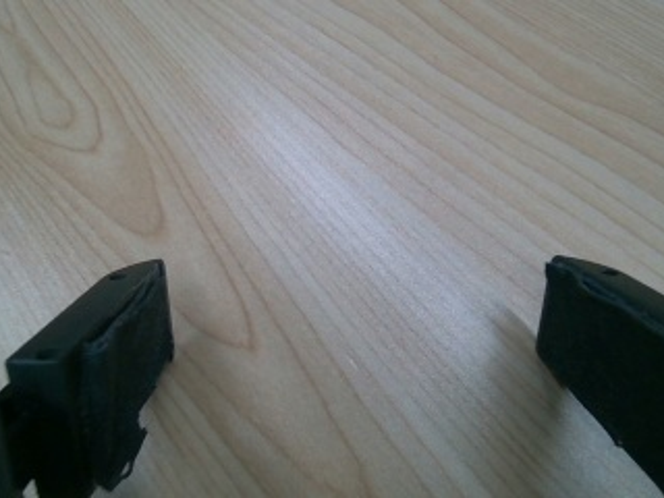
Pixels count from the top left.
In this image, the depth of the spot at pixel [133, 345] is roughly 68 mm.
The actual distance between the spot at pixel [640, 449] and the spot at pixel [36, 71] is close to 180 mm.
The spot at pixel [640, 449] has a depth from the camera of 67 mm.
